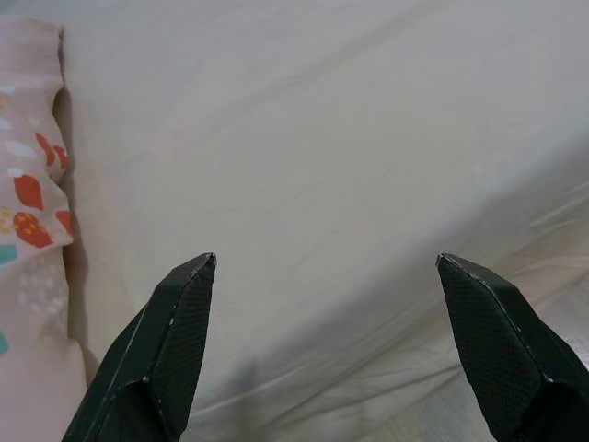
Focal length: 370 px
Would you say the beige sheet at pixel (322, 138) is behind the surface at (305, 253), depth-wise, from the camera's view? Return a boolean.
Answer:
true
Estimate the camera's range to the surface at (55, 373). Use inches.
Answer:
10.1 inches
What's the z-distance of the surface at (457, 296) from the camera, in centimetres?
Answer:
10.1 centimetres
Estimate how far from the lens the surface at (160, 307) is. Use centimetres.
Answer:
8.1 centimetres
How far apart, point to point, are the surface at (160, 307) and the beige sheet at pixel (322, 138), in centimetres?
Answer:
24.2 centimetres
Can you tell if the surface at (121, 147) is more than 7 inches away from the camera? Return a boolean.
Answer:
true
